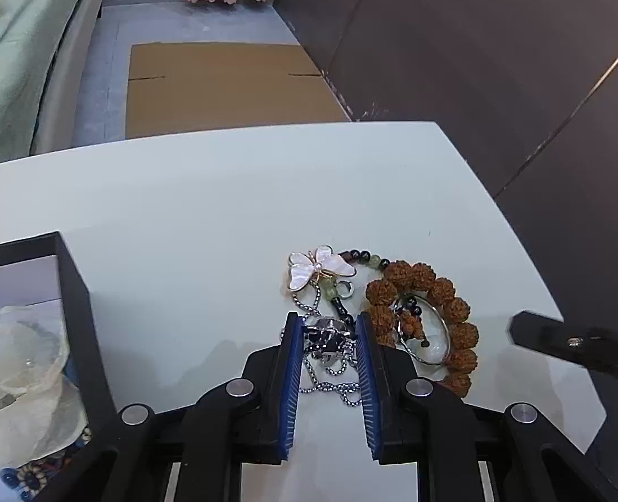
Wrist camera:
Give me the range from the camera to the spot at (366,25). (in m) ~0.893 m
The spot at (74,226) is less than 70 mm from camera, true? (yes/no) no
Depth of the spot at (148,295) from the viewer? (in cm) ~17.3 cm
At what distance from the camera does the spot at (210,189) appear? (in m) ~0.221 m
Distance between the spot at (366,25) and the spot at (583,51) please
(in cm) ~68.3 cm
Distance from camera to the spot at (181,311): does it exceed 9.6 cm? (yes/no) yes
